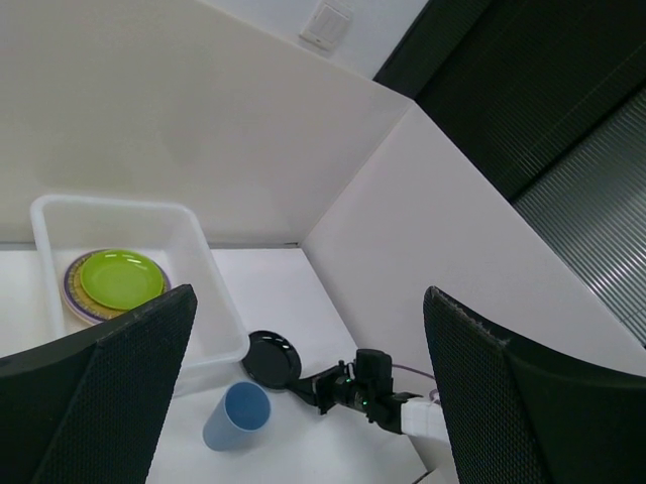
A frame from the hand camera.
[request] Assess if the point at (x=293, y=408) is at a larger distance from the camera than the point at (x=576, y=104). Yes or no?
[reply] No
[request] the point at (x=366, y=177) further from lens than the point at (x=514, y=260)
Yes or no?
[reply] Yes
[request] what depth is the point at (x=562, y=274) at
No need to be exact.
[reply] Approx. 78 centimetres
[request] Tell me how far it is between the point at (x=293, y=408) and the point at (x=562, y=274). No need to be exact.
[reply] Approx. 62 centimetres
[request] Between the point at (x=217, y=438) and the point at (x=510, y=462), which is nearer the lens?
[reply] The point at (x=510, y=462)
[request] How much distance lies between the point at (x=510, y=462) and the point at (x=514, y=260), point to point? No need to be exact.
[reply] Approx. 85 centimetres
